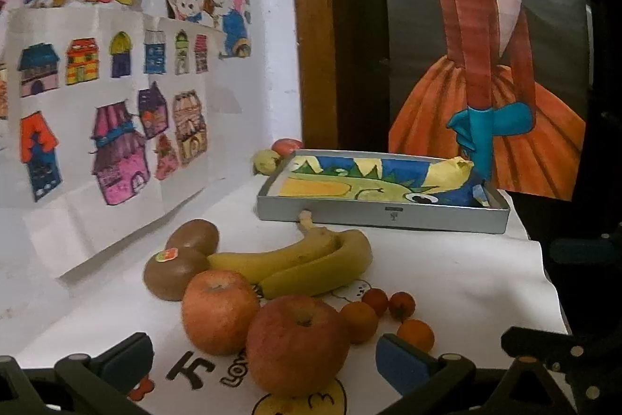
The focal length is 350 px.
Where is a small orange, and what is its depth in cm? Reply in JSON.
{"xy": [361, 319], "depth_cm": 26.4}
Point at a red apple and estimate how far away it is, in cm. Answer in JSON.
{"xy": [283, 146], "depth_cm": 68.0}
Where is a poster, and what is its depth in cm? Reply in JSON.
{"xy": [489, 19], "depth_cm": 59.2}
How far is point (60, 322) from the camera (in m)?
0.302
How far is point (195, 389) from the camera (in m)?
0.238
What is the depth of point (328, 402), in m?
0.222
